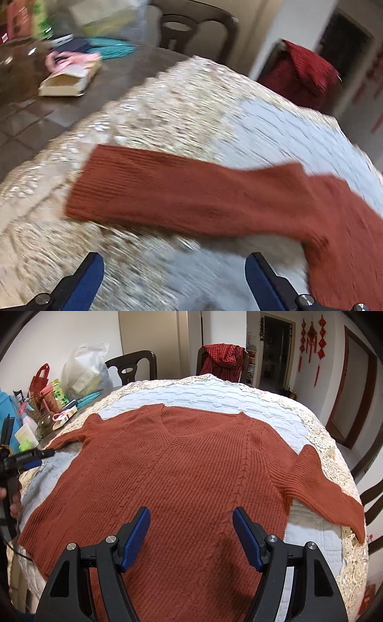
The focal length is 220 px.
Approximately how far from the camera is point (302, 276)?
0.141 meters

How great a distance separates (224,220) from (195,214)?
0.022 meters

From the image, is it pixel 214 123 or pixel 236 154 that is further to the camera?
pixel 214 123

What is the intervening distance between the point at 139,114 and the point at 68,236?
16.3cm

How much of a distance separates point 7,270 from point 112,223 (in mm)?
78

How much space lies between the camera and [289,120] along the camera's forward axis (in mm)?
390

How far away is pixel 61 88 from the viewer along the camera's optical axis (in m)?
0.240

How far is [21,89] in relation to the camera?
221 millimetres

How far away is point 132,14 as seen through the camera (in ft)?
1.726

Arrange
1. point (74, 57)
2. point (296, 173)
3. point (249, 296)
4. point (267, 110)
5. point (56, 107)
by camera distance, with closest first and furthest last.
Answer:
point (249, 296), point (296, 173), point (56, 107), point (74, 57), point (267, 110)

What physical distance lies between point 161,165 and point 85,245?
8.6 centimetres

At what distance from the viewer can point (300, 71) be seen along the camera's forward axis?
87.9cm

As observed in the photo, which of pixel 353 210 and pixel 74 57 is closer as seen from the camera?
pixel 353 210

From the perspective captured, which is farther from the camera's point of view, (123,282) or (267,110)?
(267,110)

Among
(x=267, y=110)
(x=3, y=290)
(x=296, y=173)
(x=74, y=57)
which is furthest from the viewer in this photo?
(x=267, y=110)

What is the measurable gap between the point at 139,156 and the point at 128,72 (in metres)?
0.238

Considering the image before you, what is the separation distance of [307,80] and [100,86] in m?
0.920

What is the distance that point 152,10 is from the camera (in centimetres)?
65.1

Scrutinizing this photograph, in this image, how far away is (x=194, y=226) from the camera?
0.142 meters

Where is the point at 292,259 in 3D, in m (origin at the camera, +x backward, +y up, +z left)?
(-0.151, -0.082, -0.087)

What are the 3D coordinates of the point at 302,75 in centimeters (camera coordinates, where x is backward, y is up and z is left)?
(-87.6, 39.2, -51.5)

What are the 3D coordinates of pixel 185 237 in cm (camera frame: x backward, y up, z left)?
(-13.7, -5.4, 0.4)

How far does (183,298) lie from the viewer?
0.104 m
